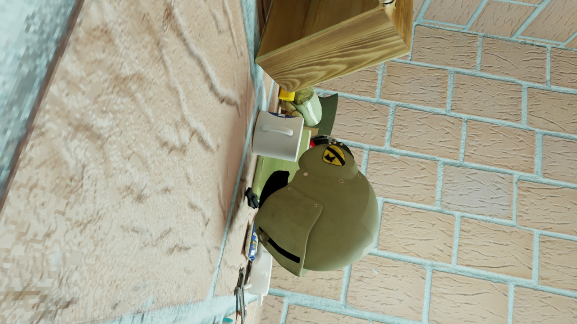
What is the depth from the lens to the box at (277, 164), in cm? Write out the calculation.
Opposite edges: (309, 129), (258, 201)
Actual size across the view ≈ 20.4 cm
Size in pixels = √((309 − 258)² + (201 − 129)²) = 88 px
Focal length ≈ 410 px
Depth = focal length × actual size ÷ size in pixels = 410 × 20.4 ÷ 88 = 95.0 cm
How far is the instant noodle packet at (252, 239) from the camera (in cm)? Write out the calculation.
Opposite edges: (254, 222), (248, 259)
Actual size across the view ≈ 9.6 cm
Size in pixels = √((254 − 248)² + (259 − 222)²) = 37 px
Depth = focal length × actual size ÷ size in pixels = 410 × 9.6 ÷ 37 = 106.4 cm
